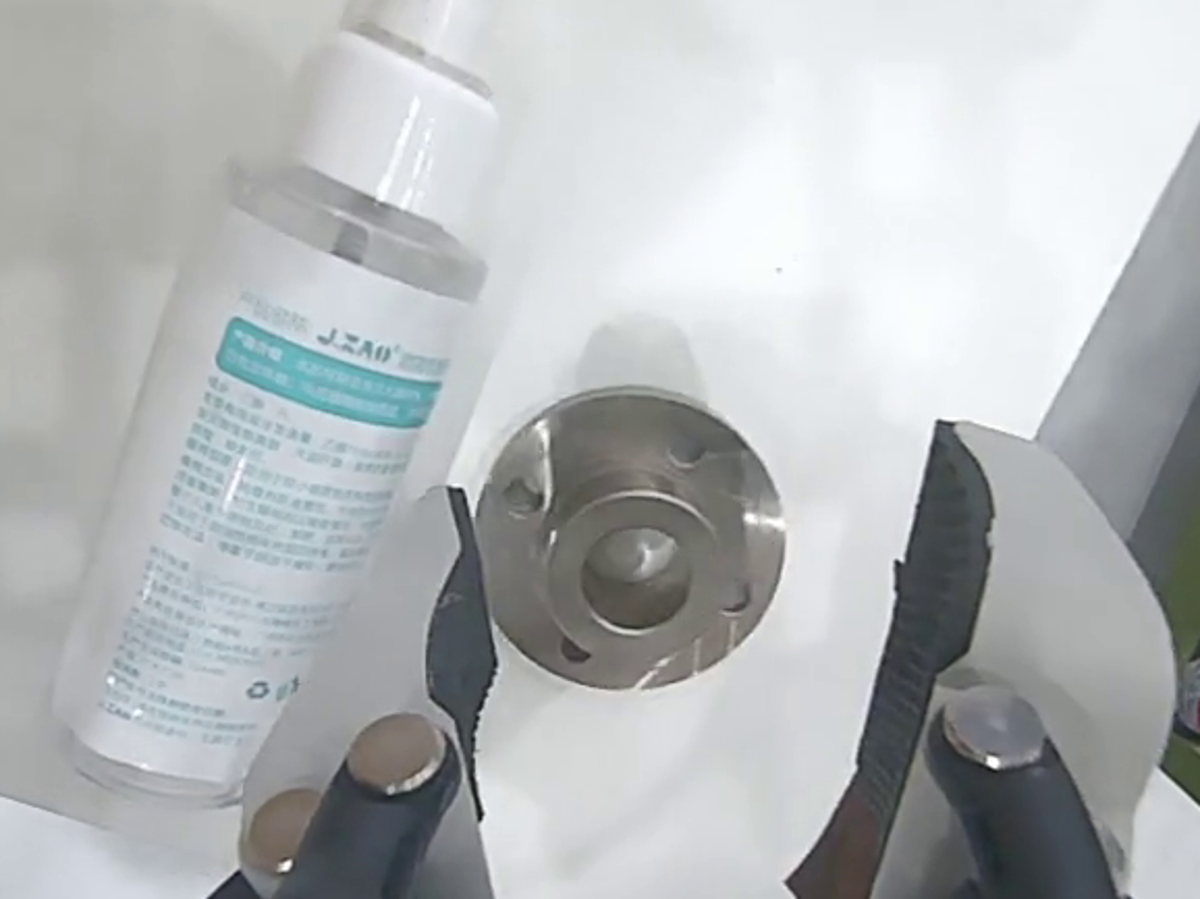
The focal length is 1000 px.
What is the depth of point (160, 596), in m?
0.14
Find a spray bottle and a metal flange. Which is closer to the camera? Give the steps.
Spray bottle: at (308, 457), depth ≈ 14.5 cm
Metal flange: at (636, 565), depth ≈ 17.2 cm
Comparison: 14.5 < 17.2
Closer: spray bottle
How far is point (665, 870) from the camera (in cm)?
20.6
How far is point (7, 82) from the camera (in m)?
0.15
